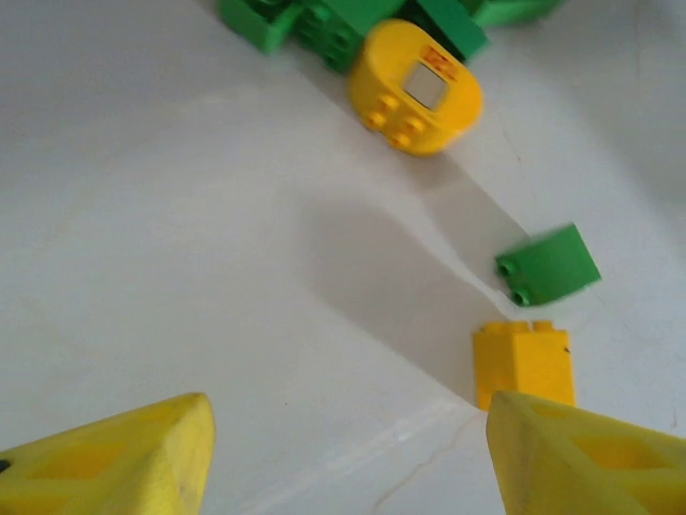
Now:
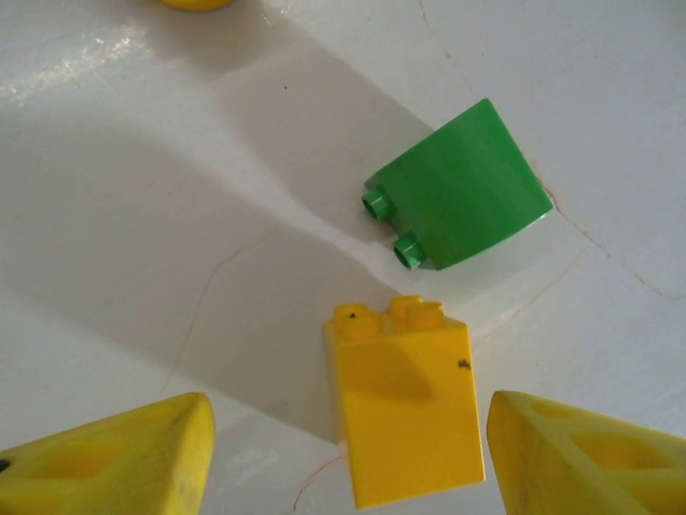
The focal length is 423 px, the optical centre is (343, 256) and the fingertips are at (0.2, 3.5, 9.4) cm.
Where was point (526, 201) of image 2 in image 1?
[587, 273]
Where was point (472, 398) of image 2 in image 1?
[570, 369]
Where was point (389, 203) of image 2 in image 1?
[517, 267]
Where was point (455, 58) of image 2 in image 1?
[537, 198]
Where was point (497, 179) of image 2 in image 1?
[575, 261]
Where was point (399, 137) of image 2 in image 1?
[511, 235]
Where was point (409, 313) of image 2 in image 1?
[536, 323]
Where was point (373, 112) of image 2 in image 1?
[499, 221]
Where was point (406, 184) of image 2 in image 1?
[529, 258]
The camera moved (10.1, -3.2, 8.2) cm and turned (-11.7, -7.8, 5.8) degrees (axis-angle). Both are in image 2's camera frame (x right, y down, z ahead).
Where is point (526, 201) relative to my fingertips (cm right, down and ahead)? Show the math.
Same point in image 1: (587, 273)
Lens distortion: small
With the camera's turn undone = (587, 273) rotated by (11.7, 7.8, -5.8) degrees = (673, 152)
Parallax in x = 673 - 526 = 147 px
Pixels from centre = 673 - 343 = 330 px
Depth = (focal length * move right - pixels from centre * move ahead) / parallax = (423 * 10.1 - 330 * 8.2) / 147 = (4272.3 - 2706) / 147 = 1566.3 / 147 = 10.7 cm
Right of the camera = (x - centre x) * depth / focal length = (526 - 343) * 10.7 / 423 = 4.6 cm
Down from the camera = (y - centre y) * depth / focal length = (201 - 256) * 10.7 / 423 = -1.4 cm
Offset = (right, down, depth) - fingertips = (4.6, -1.4, 10.7) - (0.2, 3.5, 9.4) = (4.4, -4.9, 1.3) cm
Would closing now pinch that exact spot? no
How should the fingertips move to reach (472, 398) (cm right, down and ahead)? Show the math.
Same point in image 1: (570, 369)
Lens distortion: small
With the camera's turn undone = (570, 369) rotated by (11.7, 7.8, -5.8) degrees = (649, 258)
Parallax in x = 649 - 472 = 177 px
Pixels from centre = 649 - 343 = 306 px
Depth = (focal length * move right - pixels from centre * move ahead) / parallax = (423 * 10.1 - 306 * 8.2) / 177 = (4272.3 - 2509.2) / 177 = 1763.1 / 177 = 10.0 cm
Right of the camera = (x - centre x) * depth / focal length = (472 - 343) * 10.0 / 423 = 3.0 cm
Down from the camera = (y - centre y) * depth / focal length = (398 - 256) * 10.0 / 423 = 3.4 cm
Offset = (right, down, depth) - fingertips = (3.0, 3.4, 10.0) - (0.2, 3.5, 9.4) = (2.8, -0.1, 0.6) cm
Would closing now pinch that exact spot? maybe
